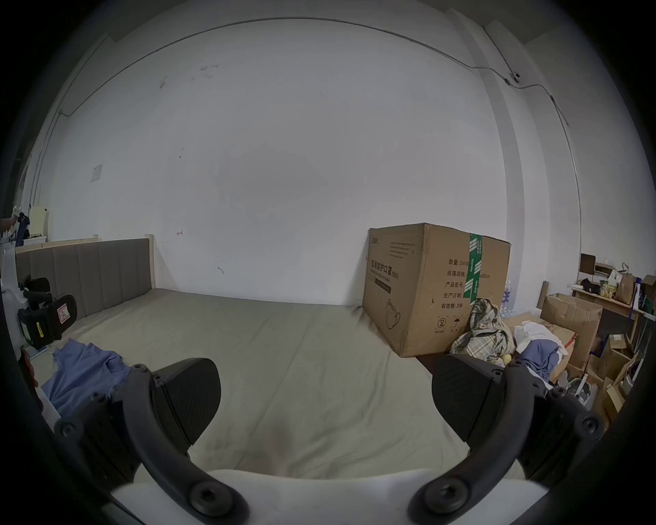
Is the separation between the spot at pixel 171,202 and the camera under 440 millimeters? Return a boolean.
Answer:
false
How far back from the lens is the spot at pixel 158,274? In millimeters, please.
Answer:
About 1073 millimeters.
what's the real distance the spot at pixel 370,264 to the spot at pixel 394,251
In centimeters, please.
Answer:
Roughly 34.1 centimeters.
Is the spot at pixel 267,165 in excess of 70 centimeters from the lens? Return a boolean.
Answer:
true
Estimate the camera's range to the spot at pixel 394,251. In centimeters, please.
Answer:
It's 82.5 centimeters away.
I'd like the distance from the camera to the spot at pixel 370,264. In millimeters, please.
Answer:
That's 1158 millimeters.
